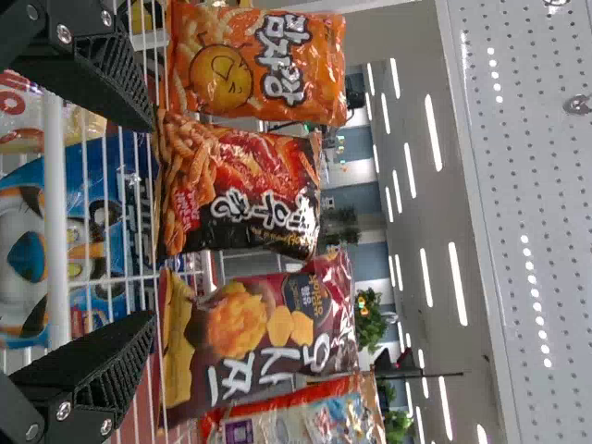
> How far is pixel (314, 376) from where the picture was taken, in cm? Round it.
43 centimeters
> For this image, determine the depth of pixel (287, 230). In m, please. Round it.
0.42 meters
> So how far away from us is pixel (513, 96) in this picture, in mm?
450 millimeters
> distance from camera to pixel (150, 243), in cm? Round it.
43 centimeters
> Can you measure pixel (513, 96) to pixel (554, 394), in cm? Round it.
36 centimeters
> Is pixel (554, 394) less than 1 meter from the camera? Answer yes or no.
yes
